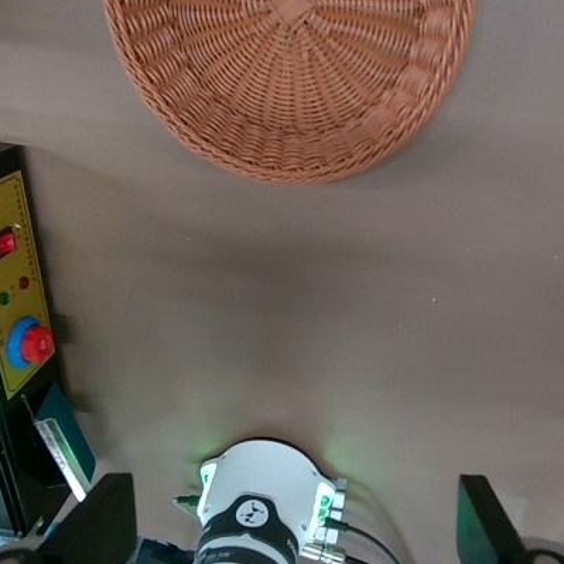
need to line up on the basket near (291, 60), how much each way
Options: 3.0 centimeters to the left, 21.5 centimeters up | 3.0 centimeters to the right, 21.5 centimeters up | 3.0 centimeters to the left, 21.5 centimeters down | 3.0 centimeters to the right, 21.5 centimeters down
-> 3.0 centimeters to the left, 21.5 centimeters up
Ignoring left-right and up-down, how far ahead of the fingers along the tool axis is the basket?
Options: 19.2 centimeters | 36.4 centimeters | 68.9 centimeters
-> 36.4 centimeters
